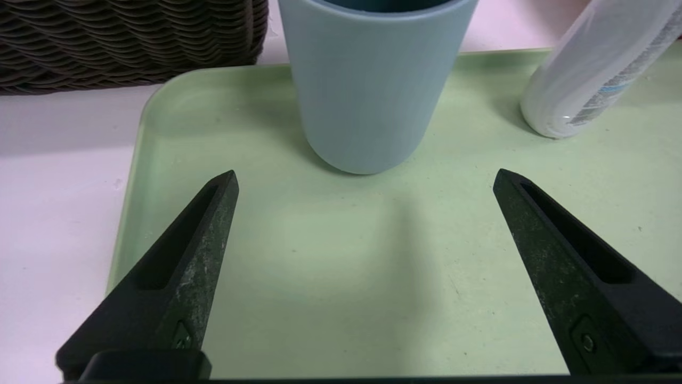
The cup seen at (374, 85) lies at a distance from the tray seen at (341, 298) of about 10 centimeters.
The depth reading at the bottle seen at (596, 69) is 16 centimeters.
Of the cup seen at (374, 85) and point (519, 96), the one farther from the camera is point (519, 96).
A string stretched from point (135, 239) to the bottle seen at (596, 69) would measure 24 centimeters.
